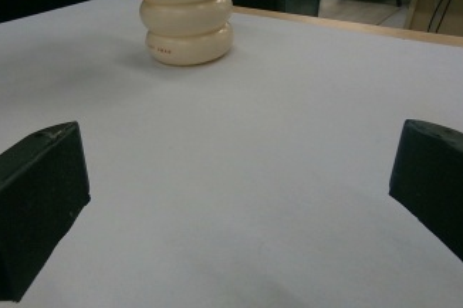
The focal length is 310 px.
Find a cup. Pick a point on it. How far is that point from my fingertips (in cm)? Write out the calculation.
Where the fingertips would meet: pixel (241, 155), depth ~ 11.2 cm
Cup: pixel (188, 14), depth ~ 30.6 cm
Ahead = object depth - fingertip depth = 30.6 - 11.2 = 19.4 cm
Right of the fingertips ~ -3.7 cm
Down from the fingertips ~ -12.8 cm
Distance = sqrt(ahead**2 + right**2 + down**2) = sqrt(19.4**2 + (-3.7)**2 + (-12.8)**2) = 23.5 cm
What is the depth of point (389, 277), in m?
0.14
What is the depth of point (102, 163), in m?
0.22
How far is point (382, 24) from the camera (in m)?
2.49
